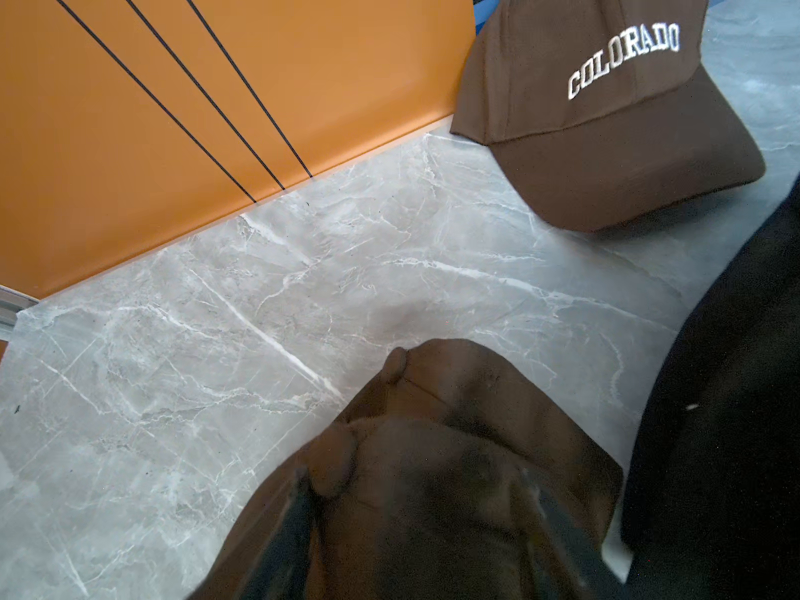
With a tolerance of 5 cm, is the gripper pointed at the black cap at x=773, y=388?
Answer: No
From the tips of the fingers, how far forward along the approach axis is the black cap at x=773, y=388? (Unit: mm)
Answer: 20 mm
